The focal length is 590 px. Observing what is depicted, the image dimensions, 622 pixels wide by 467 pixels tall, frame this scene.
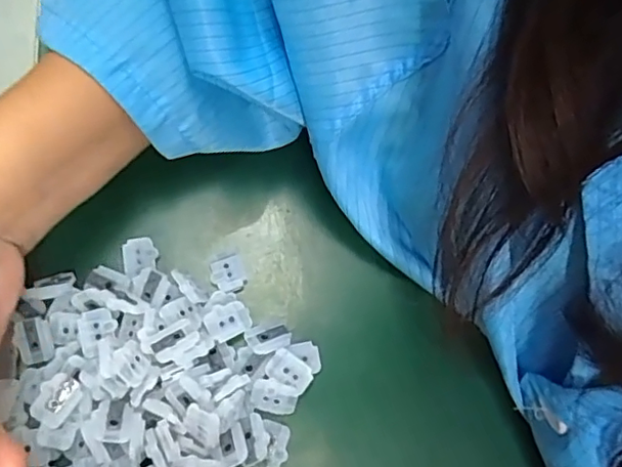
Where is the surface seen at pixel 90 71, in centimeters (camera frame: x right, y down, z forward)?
(-9.5, -7.0, 24.8)

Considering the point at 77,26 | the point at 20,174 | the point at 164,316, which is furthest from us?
the point at 164,316

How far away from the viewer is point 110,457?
0.822 ft

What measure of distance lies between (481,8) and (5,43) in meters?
0.281

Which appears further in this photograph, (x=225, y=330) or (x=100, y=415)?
(x=225, y=330)

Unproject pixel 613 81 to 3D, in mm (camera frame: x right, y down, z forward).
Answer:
(91, -46, 180)

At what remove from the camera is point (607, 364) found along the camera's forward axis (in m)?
0.207

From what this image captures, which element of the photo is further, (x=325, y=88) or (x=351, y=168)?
(x=351, y=168)

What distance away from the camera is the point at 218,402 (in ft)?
0.865

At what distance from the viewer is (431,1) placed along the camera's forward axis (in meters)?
0.229

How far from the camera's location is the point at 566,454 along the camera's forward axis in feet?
0.765

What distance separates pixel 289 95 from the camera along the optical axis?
272mm

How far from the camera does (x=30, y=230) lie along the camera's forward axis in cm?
24.5

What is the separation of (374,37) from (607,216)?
4.50 inches

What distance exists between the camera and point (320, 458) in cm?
28.1

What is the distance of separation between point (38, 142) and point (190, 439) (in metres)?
0.142

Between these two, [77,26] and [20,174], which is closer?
[20,174]

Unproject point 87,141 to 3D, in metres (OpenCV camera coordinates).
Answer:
(-0.097, -0.040, 0.250)

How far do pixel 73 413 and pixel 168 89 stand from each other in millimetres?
152

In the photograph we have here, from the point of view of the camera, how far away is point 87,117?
0.248 metres

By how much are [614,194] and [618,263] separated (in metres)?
0.024

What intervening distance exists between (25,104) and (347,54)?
137mm

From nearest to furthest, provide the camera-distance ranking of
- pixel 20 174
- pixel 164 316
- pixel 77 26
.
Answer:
pixel 20 174 < pixel 77 26 < pixel 164 316
